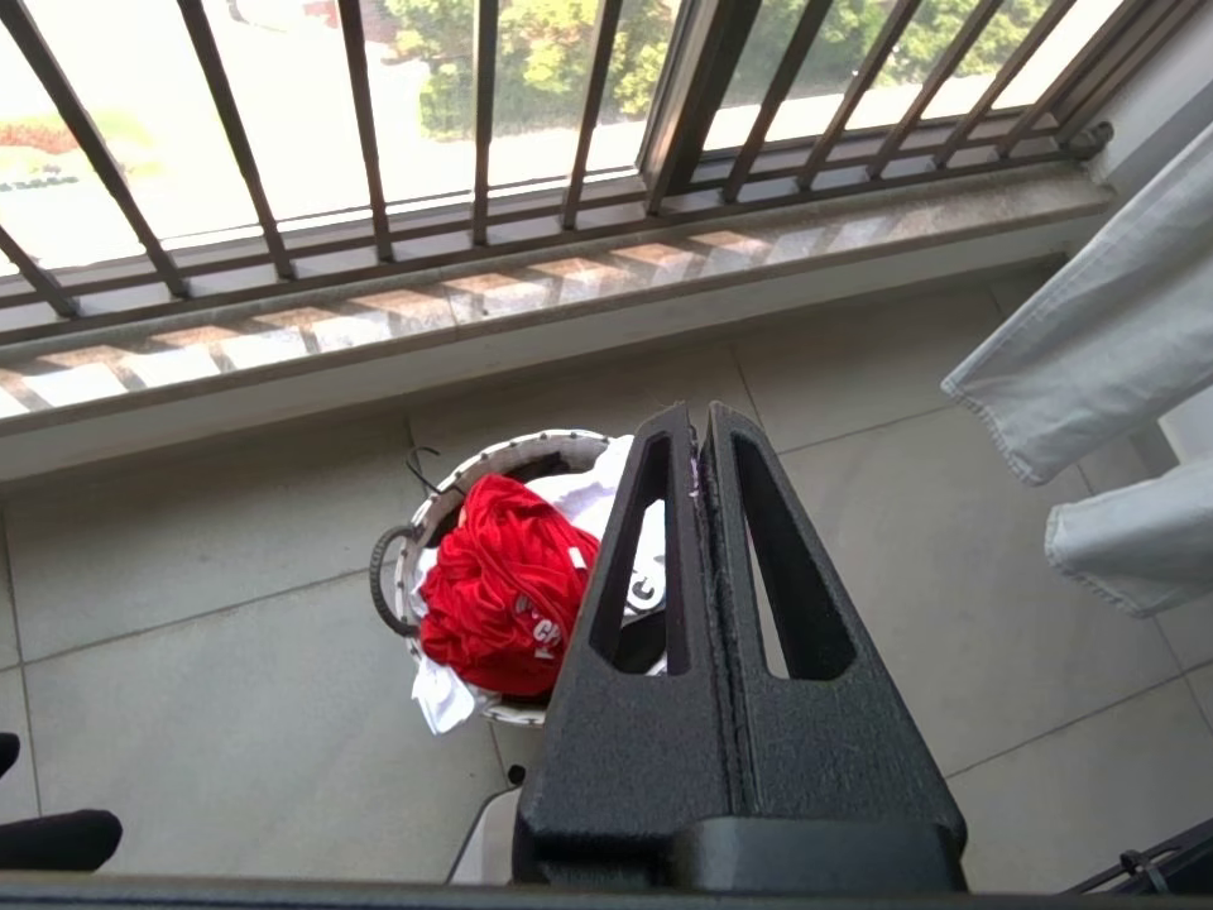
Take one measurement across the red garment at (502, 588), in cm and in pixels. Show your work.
Physical span: about 23.4 cm
Edges: (471, 682), (534, 494)
Span in the image = sqrt((534 - 471)^2 + (682 - 494)^2) = 198 px
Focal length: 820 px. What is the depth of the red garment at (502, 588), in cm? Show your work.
Distance = focal length * physical span / span in the image = 820 * 23.4 / 198 = 96.9 cm
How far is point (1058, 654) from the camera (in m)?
1.51
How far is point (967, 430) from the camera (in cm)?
163.0
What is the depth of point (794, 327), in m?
1.63
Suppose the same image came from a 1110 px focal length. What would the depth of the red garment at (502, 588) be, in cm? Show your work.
Distance = focal length * physical span / span in the image = 1110 * 23.4 / 198 = 131.2 cm
